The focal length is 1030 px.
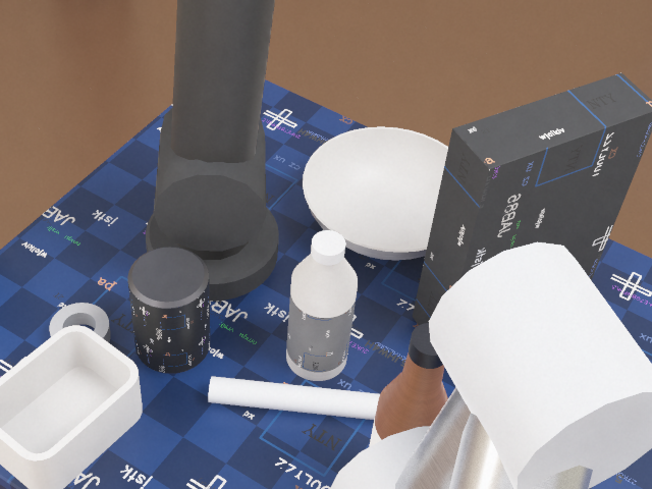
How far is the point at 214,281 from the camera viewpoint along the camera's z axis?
1043 millimetres

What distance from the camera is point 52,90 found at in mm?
2644

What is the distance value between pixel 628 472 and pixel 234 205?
44.8 cm

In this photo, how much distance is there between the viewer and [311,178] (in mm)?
1140

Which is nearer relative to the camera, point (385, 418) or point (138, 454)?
point (385, 418)

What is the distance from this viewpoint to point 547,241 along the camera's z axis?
0.985 meters

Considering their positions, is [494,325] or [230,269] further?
[230,269]

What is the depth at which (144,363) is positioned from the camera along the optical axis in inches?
39.48

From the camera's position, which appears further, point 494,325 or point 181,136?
point 181,136

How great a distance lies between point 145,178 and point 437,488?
66.0 centimetres

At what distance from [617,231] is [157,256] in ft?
5.624

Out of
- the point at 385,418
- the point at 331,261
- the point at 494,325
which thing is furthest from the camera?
the point at 331,261

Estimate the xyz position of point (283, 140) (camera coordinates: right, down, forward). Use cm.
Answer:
(-5.1, -12.6, 124.1)

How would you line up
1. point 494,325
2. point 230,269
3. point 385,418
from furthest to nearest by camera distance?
point 230,269
point 385,418
point 494,325

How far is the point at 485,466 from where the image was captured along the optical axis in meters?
0.569

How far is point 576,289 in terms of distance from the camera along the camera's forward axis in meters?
0.568

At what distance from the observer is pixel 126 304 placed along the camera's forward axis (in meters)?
1.057

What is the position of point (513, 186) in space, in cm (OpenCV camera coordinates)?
(16.2, -5.0, 88.5)

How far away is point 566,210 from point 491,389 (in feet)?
1.449

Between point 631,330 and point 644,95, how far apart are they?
275 mm

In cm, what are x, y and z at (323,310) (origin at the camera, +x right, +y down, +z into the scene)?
(-0.2, 5.9, 92.7)

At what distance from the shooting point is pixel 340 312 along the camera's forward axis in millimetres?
936

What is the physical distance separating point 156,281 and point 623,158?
0.444 metres
